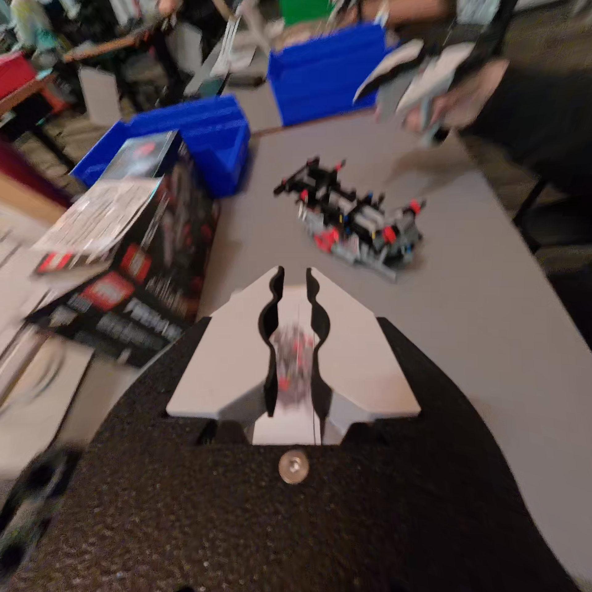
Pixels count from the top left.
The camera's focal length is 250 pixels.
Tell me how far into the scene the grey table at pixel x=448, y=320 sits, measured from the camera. roughly 27.8 centimeters
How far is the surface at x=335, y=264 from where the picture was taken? roughly 35.1 centimeters
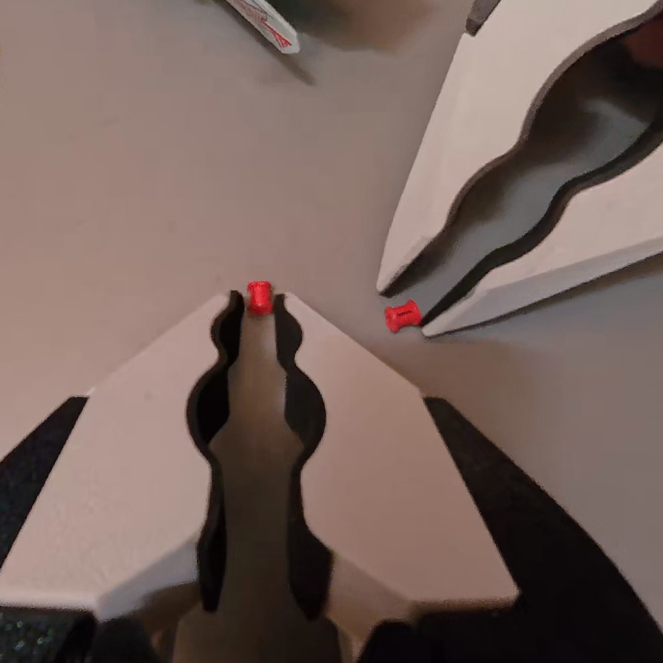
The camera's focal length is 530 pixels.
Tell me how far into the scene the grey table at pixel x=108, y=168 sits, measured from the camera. roughly 15.7 centimeters
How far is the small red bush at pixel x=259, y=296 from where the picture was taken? roughly 15.0 centimeters
